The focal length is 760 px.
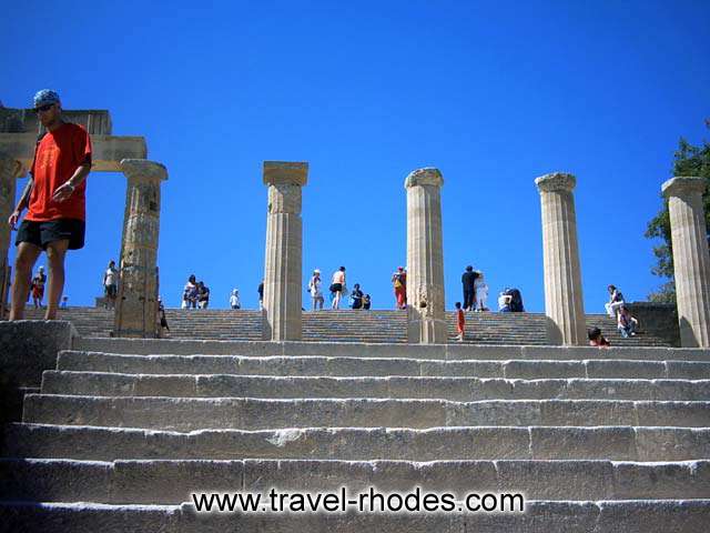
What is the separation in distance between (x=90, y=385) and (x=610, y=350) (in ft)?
23.9

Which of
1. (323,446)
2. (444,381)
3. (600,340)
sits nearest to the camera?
(323,446)

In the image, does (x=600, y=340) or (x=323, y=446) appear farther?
(x=600, y=340)

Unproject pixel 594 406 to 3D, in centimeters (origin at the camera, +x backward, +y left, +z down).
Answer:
(-754, -236, 138)

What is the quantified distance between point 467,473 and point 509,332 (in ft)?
47.6

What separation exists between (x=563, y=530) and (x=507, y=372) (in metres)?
3.09

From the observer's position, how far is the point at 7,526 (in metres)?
5.23

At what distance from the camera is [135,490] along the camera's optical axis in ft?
19.2

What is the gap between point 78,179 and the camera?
7891mm

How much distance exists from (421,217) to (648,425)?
881 centimetres

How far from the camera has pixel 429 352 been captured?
9742 mm

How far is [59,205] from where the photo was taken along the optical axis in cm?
795

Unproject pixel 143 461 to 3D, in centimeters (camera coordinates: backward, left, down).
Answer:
(-594, 164, 151)

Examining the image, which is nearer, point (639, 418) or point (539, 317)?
point (639, 418)

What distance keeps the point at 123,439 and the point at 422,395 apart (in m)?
3.01

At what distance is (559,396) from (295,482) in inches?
134

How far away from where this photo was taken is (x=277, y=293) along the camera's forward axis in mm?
15570

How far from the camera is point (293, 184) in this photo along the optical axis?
626 inches

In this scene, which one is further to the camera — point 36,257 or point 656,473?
point 36,257

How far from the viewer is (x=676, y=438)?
705 cm

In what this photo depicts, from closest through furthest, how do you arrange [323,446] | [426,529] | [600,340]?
[426,529] → [323,446] → [600,340]

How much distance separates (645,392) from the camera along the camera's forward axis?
832 centimetres

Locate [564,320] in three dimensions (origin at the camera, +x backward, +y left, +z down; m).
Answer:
(-15.73, -4.30, 1.11)
